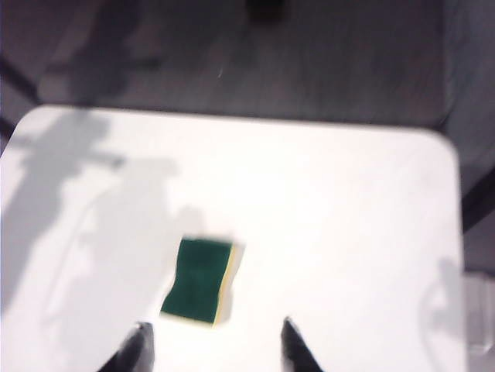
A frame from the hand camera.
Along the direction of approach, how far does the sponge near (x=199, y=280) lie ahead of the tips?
25.0 cm
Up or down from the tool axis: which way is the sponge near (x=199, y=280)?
down
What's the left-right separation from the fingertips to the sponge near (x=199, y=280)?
left by 6.2 cm
